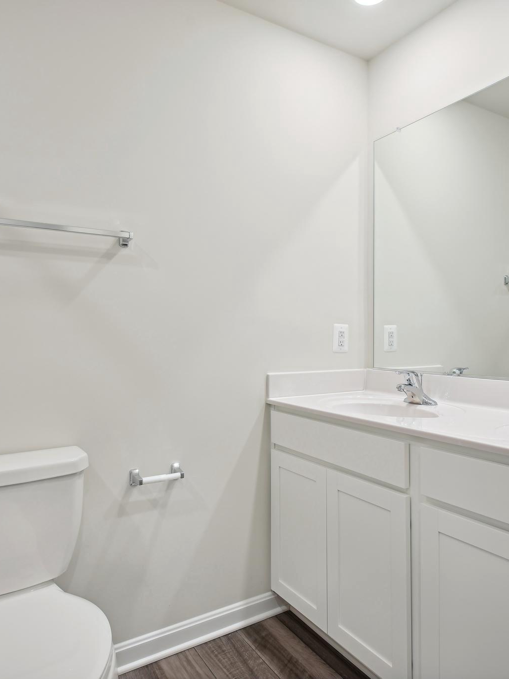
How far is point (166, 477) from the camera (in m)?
1.659
